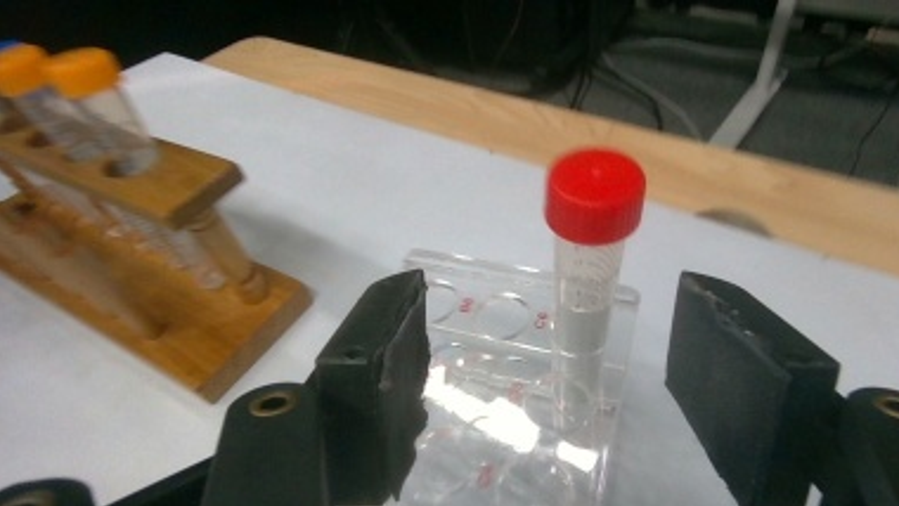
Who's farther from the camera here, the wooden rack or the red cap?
the wooden rack
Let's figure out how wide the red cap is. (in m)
0.020 m
